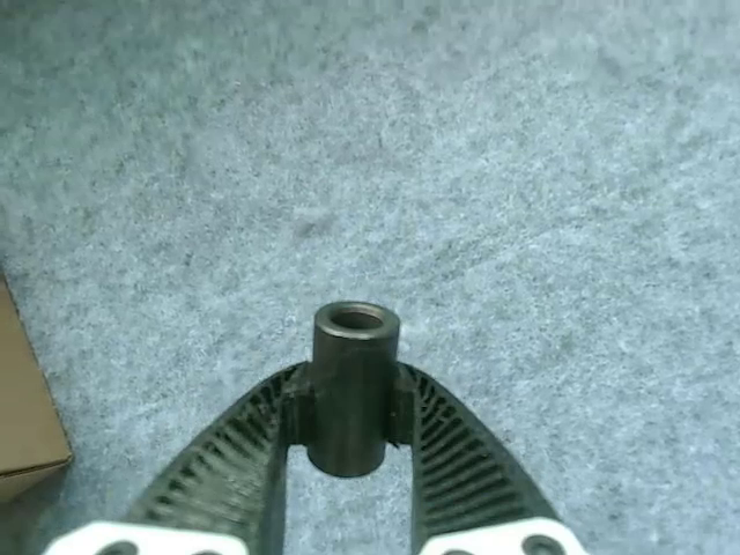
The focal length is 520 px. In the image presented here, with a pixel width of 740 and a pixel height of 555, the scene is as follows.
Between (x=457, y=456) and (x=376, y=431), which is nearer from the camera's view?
(x=457, y=456)

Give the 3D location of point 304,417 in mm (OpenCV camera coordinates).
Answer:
(-17, 30, 114)

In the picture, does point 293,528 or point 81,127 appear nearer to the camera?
point 293,528

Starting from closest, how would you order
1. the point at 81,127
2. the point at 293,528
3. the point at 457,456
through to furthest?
1. the point at 457,456
2. the point at 293,528
3. the point at 81,127

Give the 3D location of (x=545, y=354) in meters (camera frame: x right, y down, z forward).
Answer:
(0.055, 0.026, 0.178)

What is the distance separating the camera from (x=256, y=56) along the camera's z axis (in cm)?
22.3

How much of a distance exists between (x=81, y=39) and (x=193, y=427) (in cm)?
18.7

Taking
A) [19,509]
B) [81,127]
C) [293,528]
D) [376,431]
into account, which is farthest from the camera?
[81,127]

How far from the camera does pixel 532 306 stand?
0.597ft

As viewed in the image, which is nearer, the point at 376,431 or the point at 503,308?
the point at 376,431

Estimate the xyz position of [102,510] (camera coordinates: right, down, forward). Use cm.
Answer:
(-10.6, 8.8, 19.7)

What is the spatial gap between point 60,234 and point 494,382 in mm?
189

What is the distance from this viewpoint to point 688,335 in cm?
17.1

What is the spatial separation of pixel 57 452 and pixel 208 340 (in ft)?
0.224

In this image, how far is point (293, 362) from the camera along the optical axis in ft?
0.634

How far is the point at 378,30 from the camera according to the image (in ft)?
0.703

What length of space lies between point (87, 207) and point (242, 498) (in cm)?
18.6

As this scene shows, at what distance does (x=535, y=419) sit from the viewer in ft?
0.573

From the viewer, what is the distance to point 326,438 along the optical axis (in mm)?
115

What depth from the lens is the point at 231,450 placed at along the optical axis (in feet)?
0.307

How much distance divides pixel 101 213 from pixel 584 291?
0.643ft

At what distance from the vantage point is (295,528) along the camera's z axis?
18.1 cm

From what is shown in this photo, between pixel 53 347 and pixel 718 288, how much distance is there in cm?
25.0
